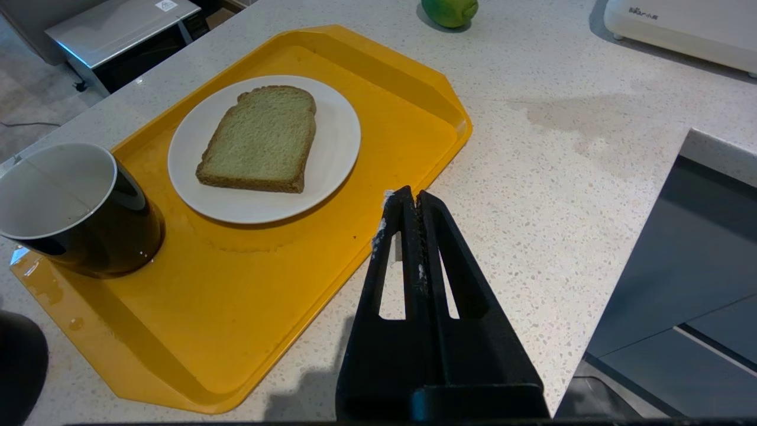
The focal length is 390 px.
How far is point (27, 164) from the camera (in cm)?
29.7
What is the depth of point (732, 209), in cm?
48.5
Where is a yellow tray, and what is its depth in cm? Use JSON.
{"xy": [248, 284], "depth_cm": 34.6}
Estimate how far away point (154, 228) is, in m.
0.351
